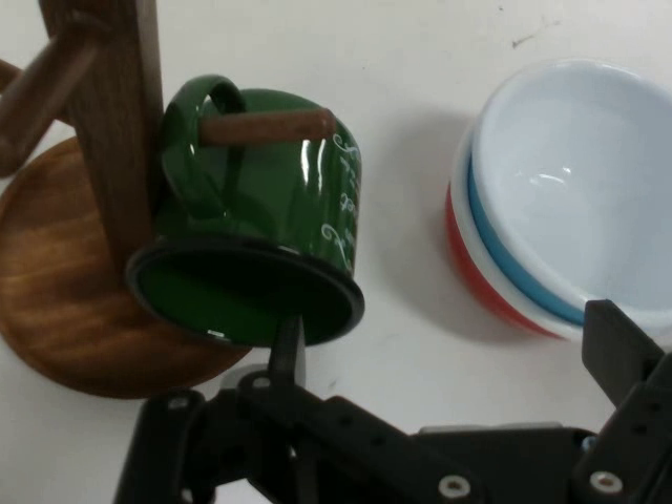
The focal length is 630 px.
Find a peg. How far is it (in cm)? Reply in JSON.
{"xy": [267, 127], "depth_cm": 19.5}
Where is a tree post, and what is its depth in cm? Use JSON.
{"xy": [111, 116], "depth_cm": 18.6}
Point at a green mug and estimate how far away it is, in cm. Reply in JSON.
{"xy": [295, 195], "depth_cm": 22.1}
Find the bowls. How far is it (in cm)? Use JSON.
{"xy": [526, 274], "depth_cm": 29.0}
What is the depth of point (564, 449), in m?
0.107
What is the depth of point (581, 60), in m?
0.334
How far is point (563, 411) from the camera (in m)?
0.362
